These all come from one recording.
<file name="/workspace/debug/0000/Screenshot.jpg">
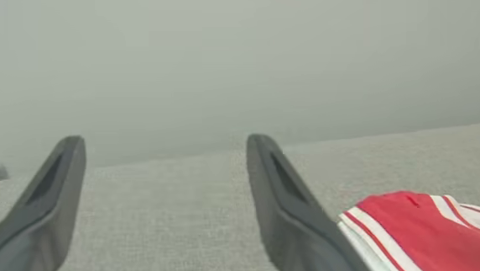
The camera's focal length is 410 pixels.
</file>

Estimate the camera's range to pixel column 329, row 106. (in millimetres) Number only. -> 699
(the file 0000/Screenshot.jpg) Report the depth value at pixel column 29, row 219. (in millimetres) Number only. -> 73
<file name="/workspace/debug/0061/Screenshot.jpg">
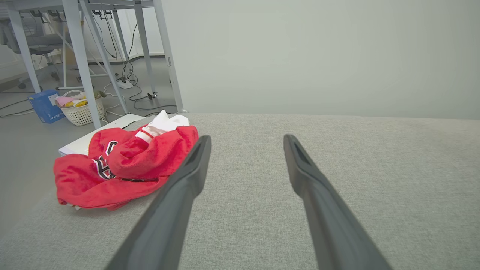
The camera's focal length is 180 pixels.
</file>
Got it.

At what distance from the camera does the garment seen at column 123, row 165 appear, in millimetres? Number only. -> 222
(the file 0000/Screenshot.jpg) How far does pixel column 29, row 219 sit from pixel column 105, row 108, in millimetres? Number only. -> 585
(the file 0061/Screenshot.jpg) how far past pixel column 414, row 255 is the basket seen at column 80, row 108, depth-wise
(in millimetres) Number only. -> 922
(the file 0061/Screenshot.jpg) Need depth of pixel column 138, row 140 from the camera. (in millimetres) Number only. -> 273
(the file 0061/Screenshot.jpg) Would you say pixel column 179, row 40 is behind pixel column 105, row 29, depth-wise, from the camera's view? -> nope
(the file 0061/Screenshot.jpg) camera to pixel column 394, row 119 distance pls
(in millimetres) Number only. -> 430
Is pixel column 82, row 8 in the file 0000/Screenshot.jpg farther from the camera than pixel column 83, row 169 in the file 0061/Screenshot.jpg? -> yep
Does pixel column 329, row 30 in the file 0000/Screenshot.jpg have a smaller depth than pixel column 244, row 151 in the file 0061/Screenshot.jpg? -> nope
